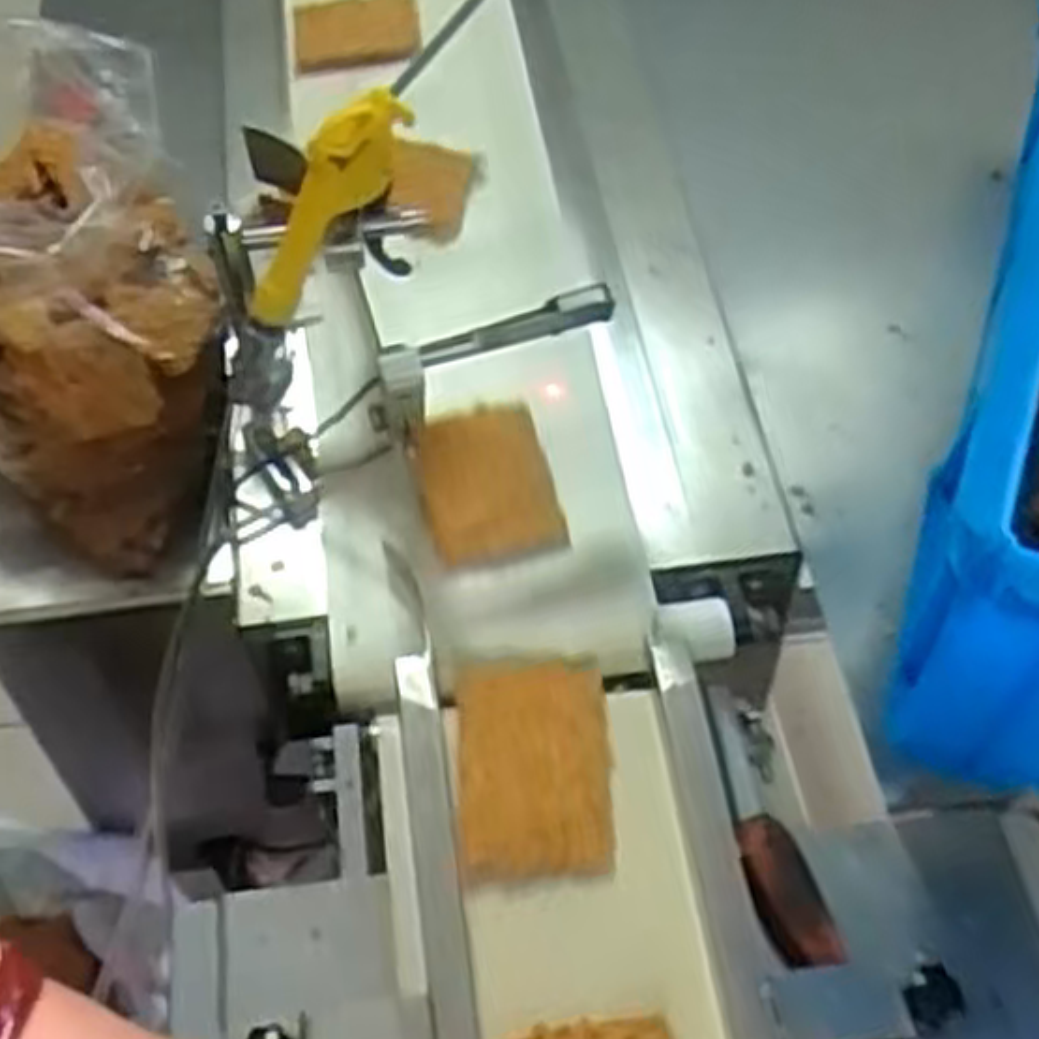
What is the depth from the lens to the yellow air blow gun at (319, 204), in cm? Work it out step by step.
Edge pixels: (372, 89), (286, 327)
Physical span across the view ≈ 13.2 cm
Span in the image = √((372 − 286)² + (327 − 89)²) = 253 px
Focal length ≈ 1400 px
Depth = focal length × physical span ÷ span in the image = 1400 × 13.2 ÷ 253 = 73.0 cm
